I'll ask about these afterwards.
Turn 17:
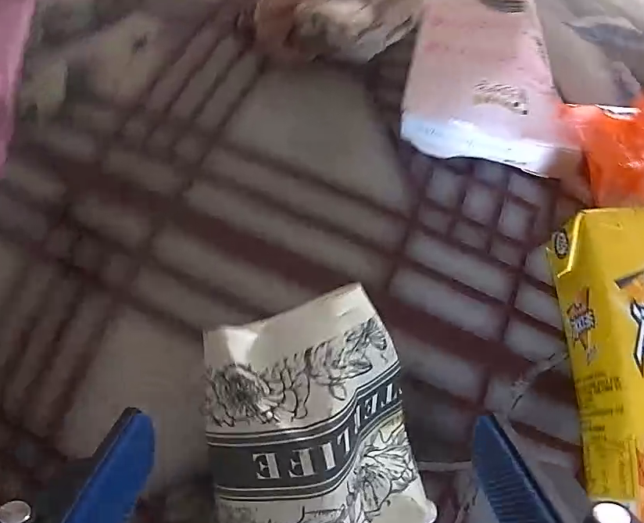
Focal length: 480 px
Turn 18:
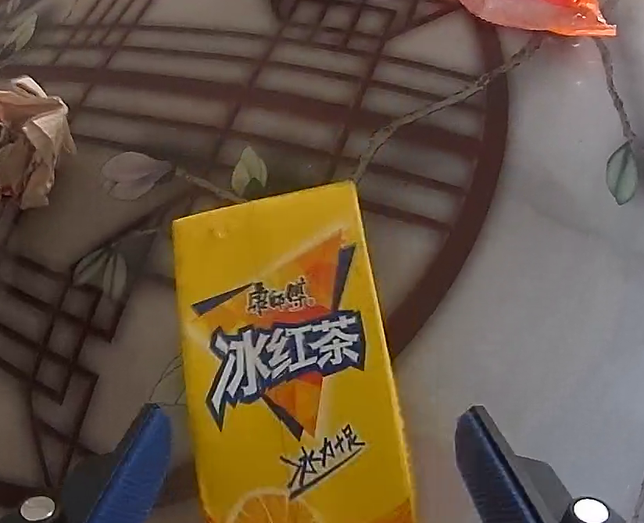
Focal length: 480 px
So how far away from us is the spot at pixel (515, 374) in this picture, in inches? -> 6.0
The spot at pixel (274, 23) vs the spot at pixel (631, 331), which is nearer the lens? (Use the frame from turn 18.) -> spot at pixel (631, 331)
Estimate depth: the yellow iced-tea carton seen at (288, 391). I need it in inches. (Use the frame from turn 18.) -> 4.7
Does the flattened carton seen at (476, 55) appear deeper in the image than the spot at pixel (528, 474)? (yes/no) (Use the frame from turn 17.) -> Yes
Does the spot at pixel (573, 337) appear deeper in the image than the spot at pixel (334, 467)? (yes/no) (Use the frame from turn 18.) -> Yes
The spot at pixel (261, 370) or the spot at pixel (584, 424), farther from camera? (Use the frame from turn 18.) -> spot at pixel (584, 424)
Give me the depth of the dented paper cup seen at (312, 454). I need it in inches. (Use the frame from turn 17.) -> 4.4
